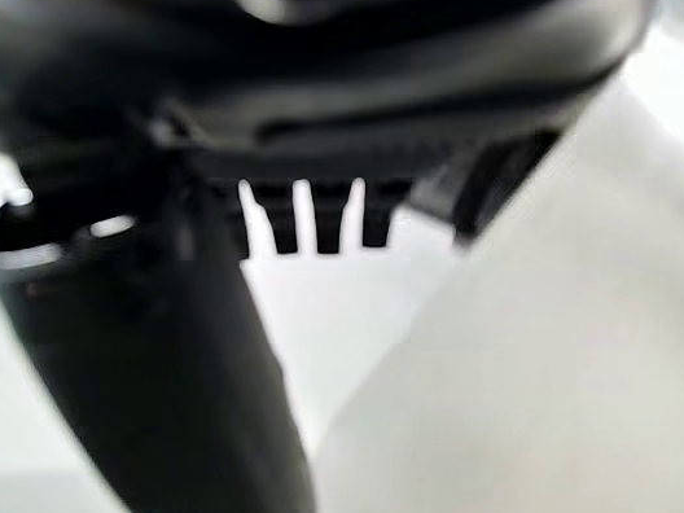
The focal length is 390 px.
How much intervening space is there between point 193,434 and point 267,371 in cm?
2.2

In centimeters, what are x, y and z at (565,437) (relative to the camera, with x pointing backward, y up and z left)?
(-23.1, -10.4, -12.8)

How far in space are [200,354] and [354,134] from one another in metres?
0.06

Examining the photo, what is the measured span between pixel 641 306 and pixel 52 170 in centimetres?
27.3

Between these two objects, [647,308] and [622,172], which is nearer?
[647,308]

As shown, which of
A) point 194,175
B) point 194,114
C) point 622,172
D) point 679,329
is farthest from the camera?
point 622,172

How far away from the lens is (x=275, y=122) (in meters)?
0.06

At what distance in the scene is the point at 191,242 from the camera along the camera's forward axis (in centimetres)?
8.0

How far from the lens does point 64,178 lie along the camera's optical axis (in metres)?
0.07

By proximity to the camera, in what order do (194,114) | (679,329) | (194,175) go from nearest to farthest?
1. (194,114)
2. (194,175)
3. (679,329)

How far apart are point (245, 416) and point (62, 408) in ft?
0.13

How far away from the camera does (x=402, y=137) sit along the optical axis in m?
0.06

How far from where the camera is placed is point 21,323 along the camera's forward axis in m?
0.07

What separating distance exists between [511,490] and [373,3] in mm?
300

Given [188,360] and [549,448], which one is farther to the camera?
[549,448]

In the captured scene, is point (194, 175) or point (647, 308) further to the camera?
point (647, 308)

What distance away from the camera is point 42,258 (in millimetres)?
68

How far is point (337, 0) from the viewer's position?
0.145 ft

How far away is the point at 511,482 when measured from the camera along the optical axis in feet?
0.86

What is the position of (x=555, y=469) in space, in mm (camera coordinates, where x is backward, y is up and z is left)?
(-227, -120, -120)

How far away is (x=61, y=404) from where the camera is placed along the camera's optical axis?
80 mm

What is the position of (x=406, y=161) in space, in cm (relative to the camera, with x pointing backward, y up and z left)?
(-6.7, 1.6, -1.1)
